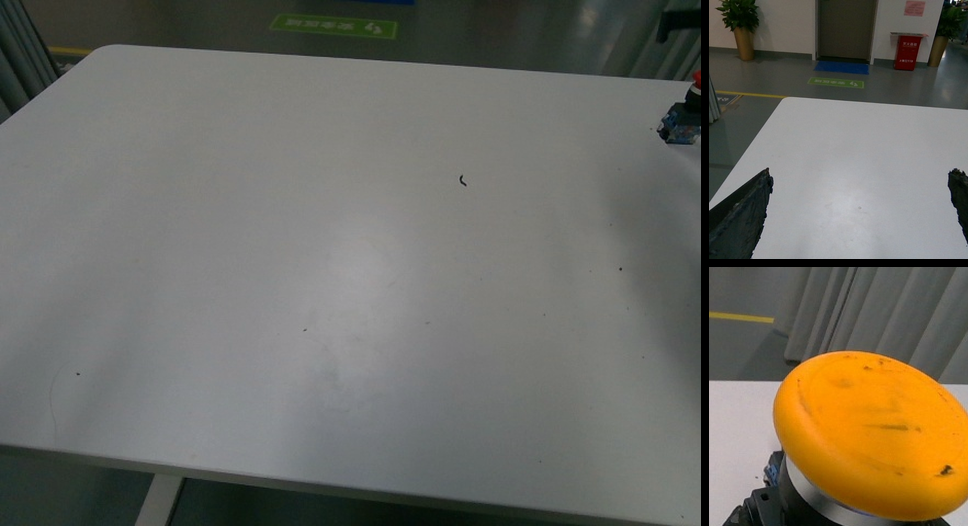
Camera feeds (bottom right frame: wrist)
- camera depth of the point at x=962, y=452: 7.2 centimeters
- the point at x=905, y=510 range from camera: 6.4 centimeters
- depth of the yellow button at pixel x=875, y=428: 7.0 centimeters
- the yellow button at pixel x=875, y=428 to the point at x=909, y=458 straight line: 0.7 centimeters
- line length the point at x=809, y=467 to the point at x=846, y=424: 1.0 centimeters
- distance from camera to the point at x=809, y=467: 6.6 centimeters
